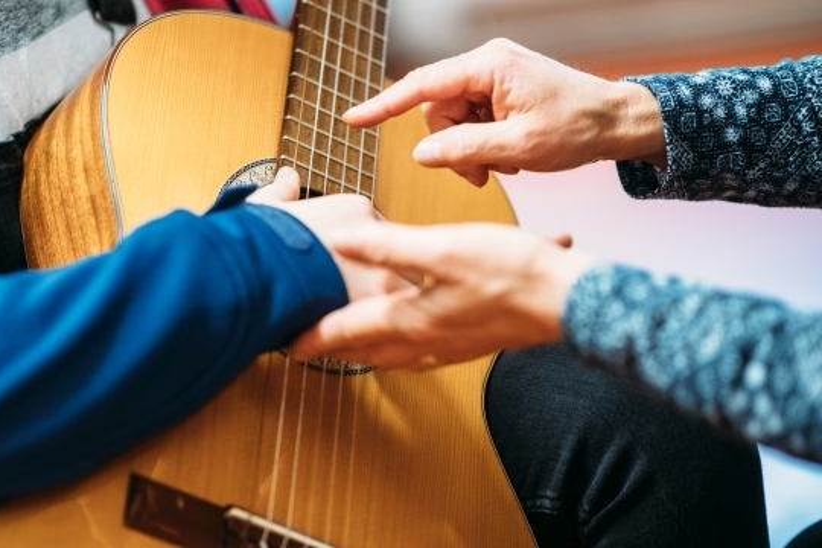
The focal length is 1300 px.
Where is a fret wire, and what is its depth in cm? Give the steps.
Position in the image: (340, 142)
Edge pixels: (282, 137), (375, 156)
Size in pixels = sqrt((375 - 282)^2 + (156 - 137)^2) = 95 px
True size: about 5.7 cm
Distance = focal length * true size / size in pixels = 1300 * 5.7 / 95 = 78.0 cm
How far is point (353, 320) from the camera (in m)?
0.602
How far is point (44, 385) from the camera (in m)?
0.541
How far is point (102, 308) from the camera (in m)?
0.546
